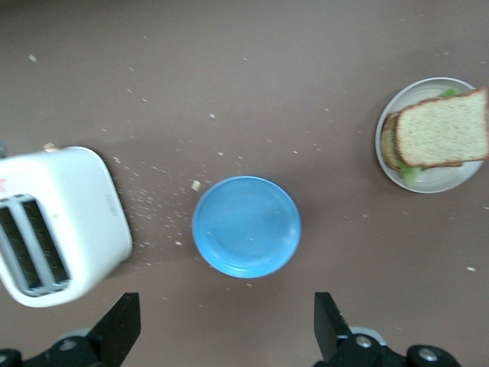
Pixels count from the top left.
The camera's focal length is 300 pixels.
Which half of the photo would you search to find the white toaster, right or left?

left

The white toaster lands on which side, right or left, if the image is flipped top-to-bottom?

left

